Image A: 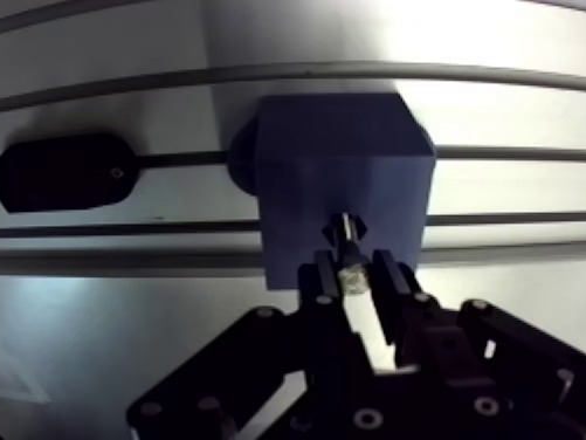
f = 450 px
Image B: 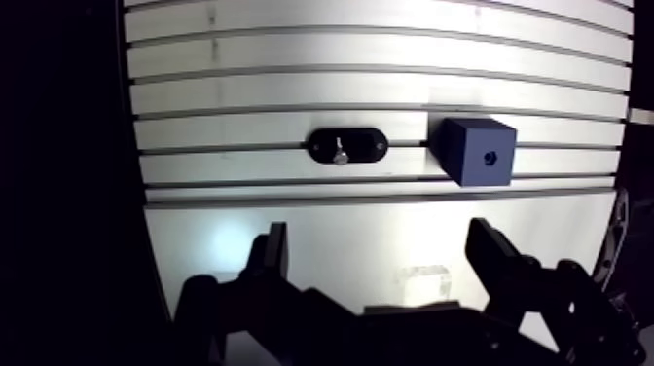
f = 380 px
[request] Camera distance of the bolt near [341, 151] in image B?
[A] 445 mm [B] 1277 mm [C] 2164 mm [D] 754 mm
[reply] A
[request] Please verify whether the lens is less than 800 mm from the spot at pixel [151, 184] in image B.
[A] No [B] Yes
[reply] B
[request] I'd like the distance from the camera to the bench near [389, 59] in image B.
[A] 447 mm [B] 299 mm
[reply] A
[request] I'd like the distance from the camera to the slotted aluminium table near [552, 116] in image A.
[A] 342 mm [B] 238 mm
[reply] B
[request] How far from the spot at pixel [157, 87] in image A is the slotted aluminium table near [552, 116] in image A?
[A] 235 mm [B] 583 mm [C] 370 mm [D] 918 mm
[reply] A
